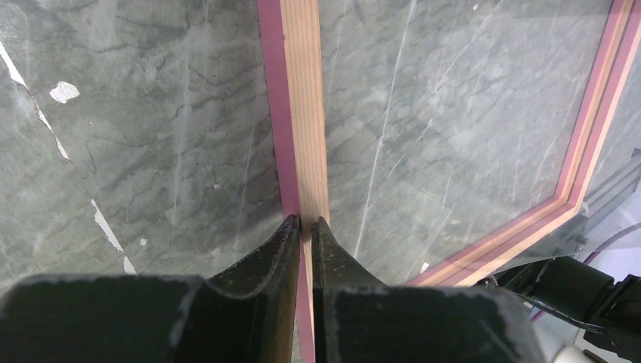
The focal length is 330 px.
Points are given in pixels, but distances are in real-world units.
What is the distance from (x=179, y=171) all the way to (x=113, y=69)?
0.042 m

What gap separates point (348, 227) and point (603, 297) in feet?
1.047

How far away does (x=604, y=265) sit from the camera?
20.87 inches

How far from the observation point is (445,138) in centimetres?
21.3

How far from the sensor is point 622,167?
1.505 ft

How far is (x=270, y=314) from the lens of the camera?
6.3 cm

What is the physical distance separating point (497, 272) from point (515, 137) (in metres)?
0.150

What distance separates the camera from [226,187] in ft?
0.467

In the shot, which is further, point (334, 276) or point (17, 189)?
point (17, 189)

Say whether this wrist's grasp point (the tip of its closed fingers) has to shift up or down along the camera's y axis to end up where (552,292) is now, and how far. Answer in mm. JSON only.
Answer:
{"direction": "down", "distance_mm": 103}

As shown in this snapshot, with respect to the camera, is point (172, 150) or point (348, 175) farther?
point (348, 175)

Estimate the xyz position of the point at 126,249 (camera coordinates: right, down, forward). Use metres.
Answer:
(-0.077, 0.026, 0.129)

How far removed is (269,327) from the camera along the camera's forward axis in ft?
0.203

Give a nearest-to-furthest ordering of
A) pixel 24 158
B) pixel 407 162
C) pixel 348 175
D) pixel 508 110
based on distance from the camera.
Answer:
pixel 24 158
pixel 348 175
pixel 407 162
pixel 508 110

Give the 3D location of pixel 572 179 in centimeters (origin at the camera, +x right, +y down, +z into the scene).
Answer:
(26.7, -0.4, 34.1)

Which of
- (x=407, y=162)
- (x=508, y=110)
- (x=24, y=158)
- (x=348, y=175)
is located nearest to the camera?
(x=24, y=158)

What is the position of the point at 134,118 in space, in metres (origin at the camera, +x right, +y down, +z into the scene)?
(-0.065, -0.023, 0.114)

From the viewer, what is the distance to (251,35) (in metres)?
0.125

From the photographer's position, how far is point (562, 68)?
0.865 feet

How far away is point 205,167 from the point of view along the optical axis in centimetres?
13.4

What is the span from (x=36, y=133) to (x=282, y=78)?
0.081m

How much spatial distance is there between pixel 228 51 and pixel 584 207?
1.607 feet

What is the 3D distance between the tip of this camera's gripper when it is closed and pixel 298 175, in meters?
0.025

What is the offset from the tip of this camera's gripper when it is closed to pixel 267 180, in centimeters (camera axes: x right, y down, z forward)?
(-1.8, -1.9, 0.3)

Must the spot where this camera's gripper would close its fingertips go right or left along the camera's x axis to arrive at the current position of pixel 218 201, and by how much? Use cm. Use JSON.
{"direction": "left", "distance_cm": 3.8}

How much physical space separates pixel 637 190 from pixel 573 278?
0.321 m

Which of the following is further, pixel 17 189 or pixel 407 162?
pixel 407 162
